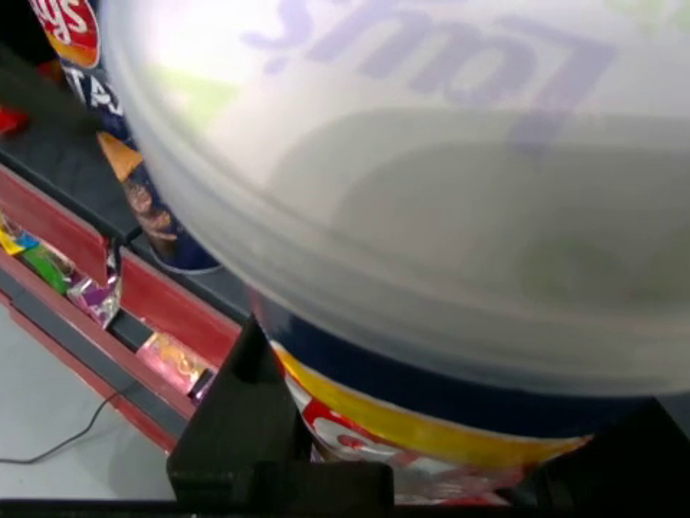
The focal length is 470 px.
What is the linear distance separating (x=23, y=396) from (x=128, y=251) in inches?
43.95

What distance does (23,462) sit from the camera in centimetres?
111.7

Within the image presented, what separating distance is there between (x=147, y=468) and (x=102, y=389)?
0.210 metres

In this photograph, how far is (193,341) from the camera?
12.61 inches

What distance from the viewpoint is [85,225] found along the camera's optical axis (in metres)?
0.336

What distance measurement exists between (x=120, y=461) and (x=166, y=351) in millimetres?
538

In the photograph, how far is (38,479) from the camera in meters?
1.098

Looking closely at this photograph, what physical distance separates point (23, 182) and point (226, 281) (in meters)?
0.181

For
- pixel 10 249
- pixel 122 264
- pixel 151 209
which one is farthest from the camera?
pixel 10 249

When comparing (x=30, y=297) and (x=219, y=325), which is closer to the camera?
(x=219, y=325)

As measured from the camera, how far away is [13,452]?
112.6 centimetres

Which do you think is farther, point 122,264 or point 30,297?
point 30,297

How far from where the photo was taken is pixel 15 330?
4.172ft

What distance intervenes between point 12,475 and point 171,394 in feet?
2.269

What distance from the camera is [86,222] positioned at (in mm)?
349

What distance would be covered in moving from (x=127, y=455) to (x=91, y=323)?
0.481 m

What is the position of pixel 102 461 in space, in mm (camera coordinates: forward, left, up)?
(1104, 545, -458)

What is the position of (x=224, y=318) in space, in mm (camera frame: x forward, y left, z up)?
(295, 73, -37)

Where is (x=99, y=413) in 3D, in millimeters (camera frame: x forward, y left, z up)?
(1156, 577, -367)

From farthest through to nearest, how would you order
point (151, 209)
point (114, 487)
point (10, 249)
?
1. point (114, 487)
2. point (10, 249)
3. point (151, 209)

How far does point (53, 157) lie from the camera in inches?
15.21

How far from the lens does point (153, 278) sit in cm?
31.5
